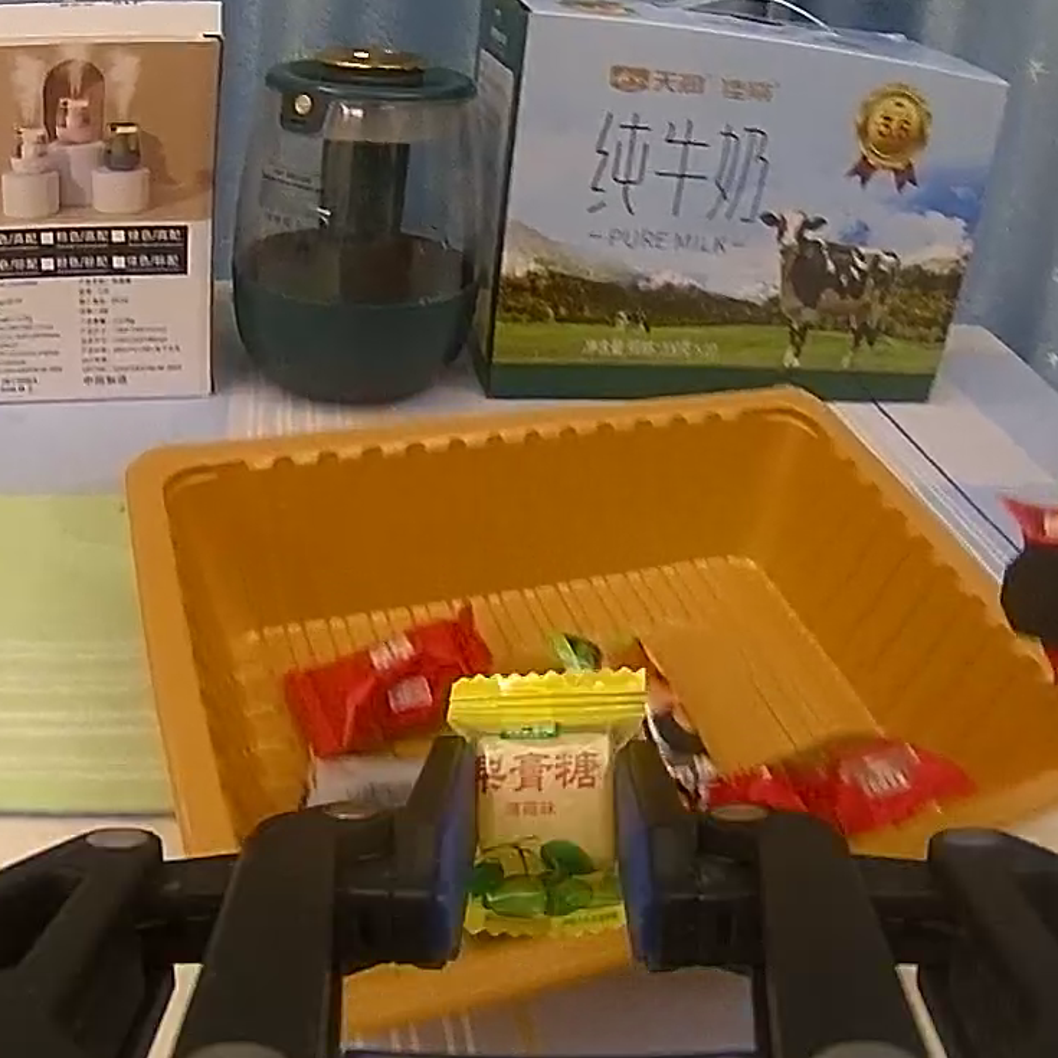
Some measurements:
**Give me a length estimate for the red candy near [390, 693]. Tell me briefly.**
Measured along its longest side, the red candy near [390, 693] is about 0.065 meters.

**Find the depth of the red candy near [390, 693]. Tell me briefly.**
From the viewpoint of this photo, the red candy near [390, 693] is 0.328 meters away.

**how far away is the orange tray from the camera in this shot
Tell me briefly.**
The orange tray appears at a camera distance of 0.425 meters.

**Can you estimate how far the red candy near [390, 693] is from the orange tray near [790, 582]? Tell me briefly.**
Straight-line distance, the orange tray near [790, 582] to the red candy near [390, 693]: 0.177 meters.

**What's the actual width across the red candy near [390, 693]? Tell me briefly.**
The width of the red candy near [390, 693] is 0.030 meters.

